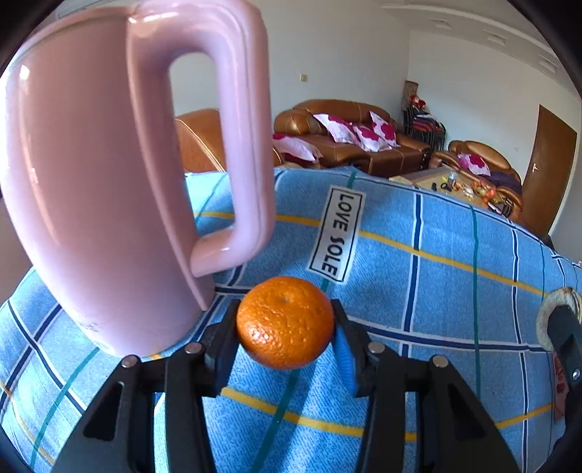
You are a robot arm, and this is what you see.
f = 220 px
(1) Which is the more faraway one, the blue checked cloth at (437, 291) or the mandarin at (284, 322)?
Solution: The blue checked cloth.
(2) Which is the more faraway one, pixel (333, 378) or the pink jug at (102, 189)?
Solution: Pixel (333, 378).
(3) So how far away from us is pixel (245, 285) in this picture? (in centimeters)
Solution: Approximately 18.3 centimeters.
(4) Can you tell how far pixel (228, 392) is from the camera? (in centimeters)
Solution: Approximately 11.0 centimeters.
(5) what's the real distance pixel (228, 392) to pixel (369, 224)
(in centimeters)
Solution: Approximately 17.7 centimeters.
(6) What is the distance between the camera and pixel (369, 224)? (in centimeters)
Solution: Approximately 19.5 centimeters.
